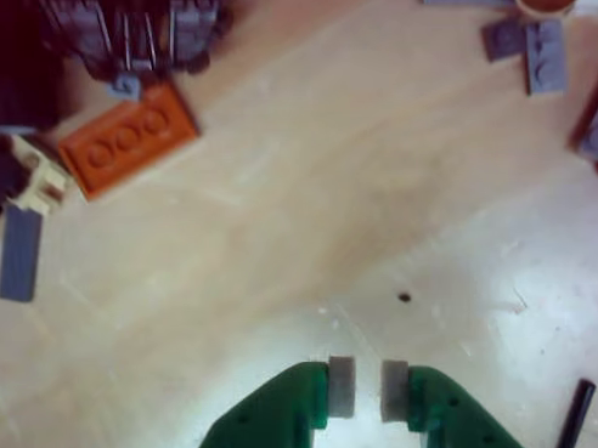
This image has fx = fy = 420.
Input: Width of the orange plate @ (130, 139) please.
(1) 2.9 centimetres (2) 5.0 centimetres
Output: 1
Input: Before I go further, how long is the orange plate @ (130, 139)?
(1) 12.9 centimetres (2) 5.9 centimetres (3) 28.2 centimetres (4) 2.7 centimetres
Output: 2
Input: What distance is there between the thin black rod @ (573, 426) and the orange plate @ (130, 139)?
(1) 22.9 centimetres (2) 44.9 centimetres
Output: 1
Input: So how far away from us is the orange plate @ (130, 139) in this picture?
(1) 18.6 centimetres (2) 40.6 centimetres (3) 8.5 centimetres
Output: 1
